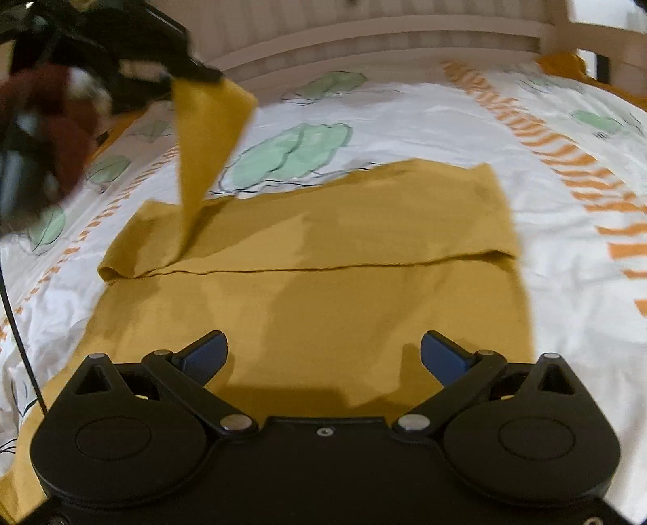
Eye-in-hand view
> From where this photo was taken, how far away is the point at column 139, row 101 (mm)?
~158 mm.
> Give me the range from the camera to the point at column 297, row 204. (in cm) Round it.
~30 cm.
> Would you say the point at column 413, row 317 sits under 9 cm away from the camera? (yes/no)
No.
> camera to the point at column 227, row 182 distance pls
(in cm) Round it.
~47 cm.
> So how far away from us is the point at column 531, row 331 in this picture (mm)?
~140 mm.
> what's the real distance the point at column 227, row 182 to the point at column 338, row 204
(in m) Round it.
~0.27 m.
